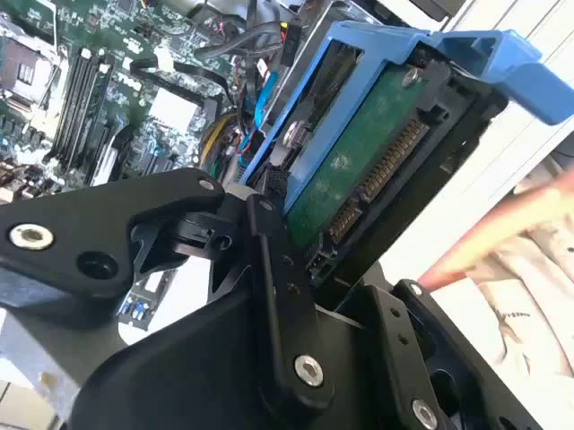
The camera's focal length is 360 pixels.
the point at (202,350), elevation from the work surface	382 mm
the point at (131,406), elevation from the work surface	395 mm
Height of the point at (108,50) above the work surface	0 mm
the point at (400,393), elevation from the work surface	386 mm
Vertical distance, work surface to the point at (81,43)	0 mm
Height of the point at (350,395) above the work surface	384 mm
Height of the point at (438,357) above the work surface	364 mm
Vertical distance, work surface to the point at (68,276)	377 mm
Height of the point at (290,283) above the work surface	363 mm
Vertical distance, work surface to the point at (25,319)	380 mm
